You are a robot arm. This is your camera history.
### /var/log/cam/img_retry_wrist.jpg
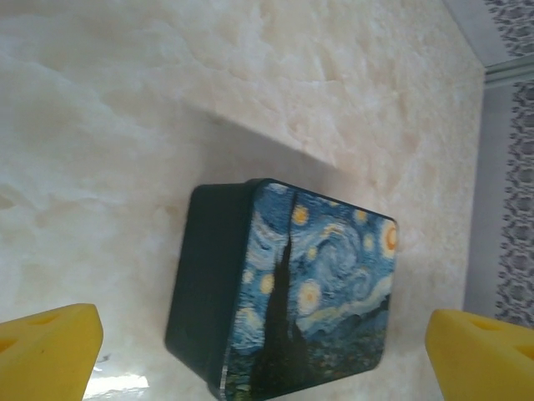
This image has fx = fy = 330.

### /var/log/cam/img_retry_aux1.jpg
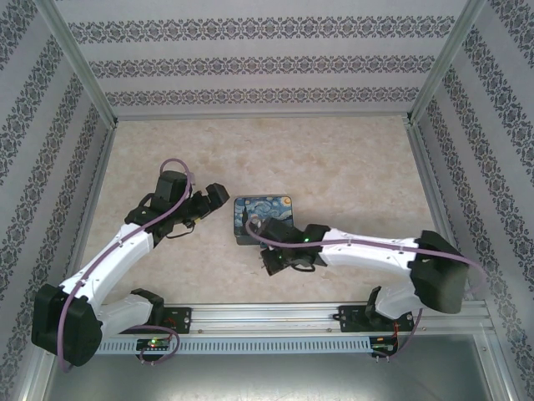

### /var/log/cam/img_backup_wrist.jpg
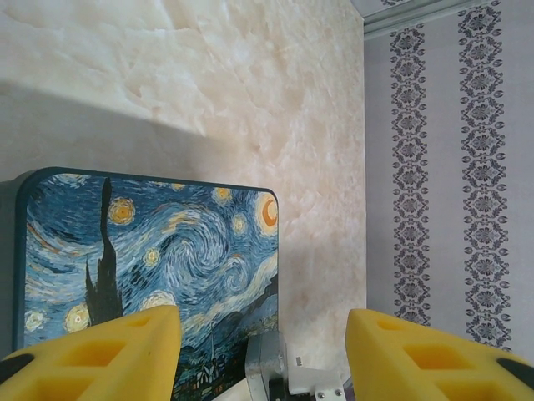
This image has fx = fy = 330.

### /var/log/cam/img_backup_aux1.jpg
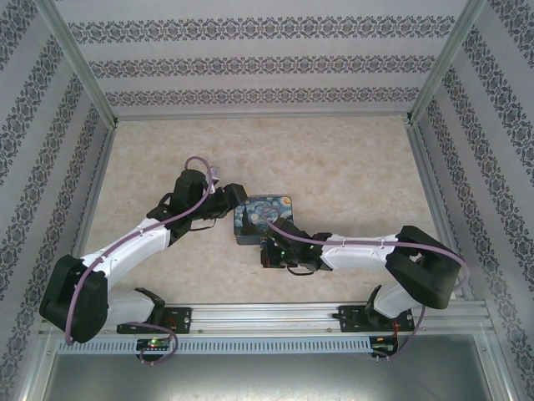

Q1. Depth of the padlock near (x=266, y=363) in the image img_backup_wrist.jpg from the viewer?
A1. It's roughly 18.6 cm from the lens.

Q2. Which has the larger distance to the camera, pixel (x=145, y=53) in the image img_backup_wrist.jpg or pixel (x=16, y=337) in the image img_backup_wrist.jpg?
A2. Looks like pixel (x=145, y=53) in the image img_backup_wrist.jpg.

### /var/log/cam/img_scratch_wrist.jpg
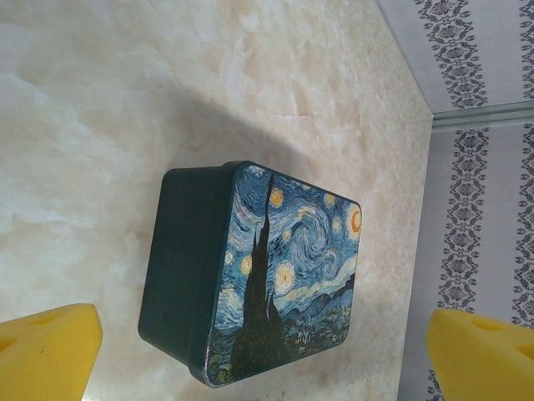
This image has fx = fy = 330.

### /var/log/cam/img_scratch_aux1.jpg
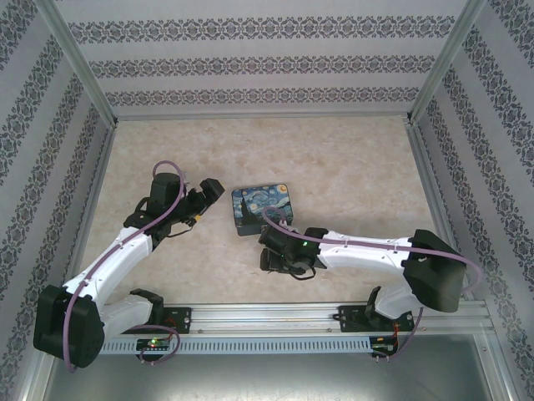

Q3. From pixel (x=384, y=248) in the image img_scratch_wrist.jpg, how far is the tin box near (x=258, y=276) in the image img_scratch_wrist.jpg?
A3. Straight line: 42.3 cm.

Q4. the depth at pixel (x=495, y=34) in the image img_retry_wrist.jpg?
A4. Looks like 64.2 cm.

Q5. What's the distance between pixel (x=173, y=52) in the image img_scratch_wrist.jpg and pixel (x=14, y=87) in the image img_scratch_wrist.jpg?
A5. I'd say 10.6 cm.

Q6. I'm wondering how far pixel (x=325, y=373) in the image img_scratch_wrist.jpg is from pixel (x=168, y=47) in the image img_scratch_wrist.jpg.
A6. Roughly 41.2 cm.

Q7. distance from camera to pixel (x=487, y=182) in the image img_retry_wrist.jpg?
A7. Looks like 71.6 cm.

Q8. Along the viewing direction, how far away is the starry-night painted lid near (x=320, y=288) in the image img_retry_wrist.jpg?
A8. Roughly 22.4 cm.

